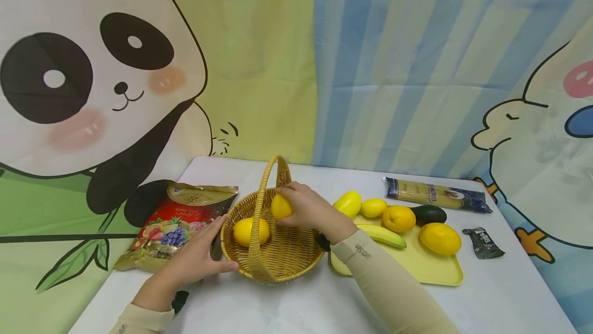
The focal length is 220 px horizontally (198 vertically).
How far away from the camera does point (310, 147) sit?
70.5 centimetres

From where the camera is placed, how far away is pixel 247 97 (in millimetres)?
595

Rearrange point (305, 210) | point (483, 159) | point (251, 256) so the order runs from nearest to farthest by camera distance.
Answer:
1. point (251, 256)
2. point (305, 210)
3. point (483, 159)

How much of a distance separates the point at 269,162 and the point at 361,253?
9.04 inches

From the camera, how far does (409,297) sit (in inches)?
13.06

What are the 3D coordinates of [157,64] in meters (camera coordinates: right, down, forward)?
(-0.337, -0.272, 0.518)

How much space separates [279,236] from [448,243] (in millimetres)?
409

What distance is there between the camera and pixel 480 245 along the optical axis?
0.56 meters

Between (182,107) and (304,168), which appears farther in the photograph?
(304,168)

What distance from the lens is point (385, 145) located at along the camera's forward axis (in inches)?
26.97

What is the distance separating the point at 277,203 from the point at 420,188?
457mm

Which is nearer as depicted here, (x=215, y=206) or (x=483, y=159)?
(x=215, y=206)

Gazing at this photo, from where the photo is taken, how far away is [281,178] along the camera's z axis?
552 mm

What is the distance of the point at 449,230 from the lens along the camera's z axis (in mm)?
515

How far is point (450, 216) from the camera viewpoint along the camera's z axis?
0.62 m

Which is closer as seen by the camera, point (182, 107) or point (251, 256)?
point (251, 256)

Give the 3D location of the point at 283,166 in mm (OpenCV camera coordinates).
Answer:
(-35, -2, 511)

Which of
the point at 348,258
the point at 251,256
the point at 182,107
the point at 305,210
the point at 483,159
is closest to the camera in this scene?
the point at 251,256

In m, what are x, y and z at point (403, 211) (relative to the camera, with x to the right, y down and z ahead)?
(0.271, 0.126, 0.562)

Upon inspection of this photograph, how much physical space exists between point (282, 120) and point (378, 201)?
1.228 ft

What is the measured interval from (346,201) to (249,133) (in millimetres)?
378

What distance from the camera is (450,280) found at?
1.609ft

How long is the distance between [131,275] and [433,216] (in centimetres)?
74.3
